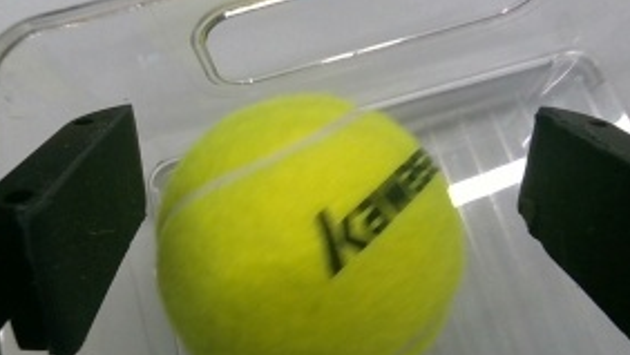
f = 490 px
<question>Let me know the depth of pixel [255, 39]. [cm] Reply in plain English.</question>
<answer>The distance between the lens and pixel [255, 39] is 17.3 cm.</answer>
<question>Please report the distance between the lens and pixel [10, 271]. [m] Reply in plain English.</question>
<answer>In this image, the depth of pixel [10, 271] is roughly 0.067 m.</answer>
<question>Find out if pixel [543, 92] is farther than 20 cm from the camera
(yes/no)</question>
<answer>No.</answer>
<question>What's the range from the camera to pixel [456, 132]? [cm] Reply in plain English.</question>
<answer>Pixel [456, 132] is at a depth of 15.8 cm.</answer>
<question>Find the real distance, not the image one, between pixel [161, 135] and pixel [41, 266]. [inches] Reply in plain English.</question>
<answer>The distance from pixel [161, 135] to pixel [41, 266] is 4.1 in.</answer>
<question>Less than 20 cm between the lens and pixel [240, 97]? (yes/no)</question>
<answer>Yes.</answer>
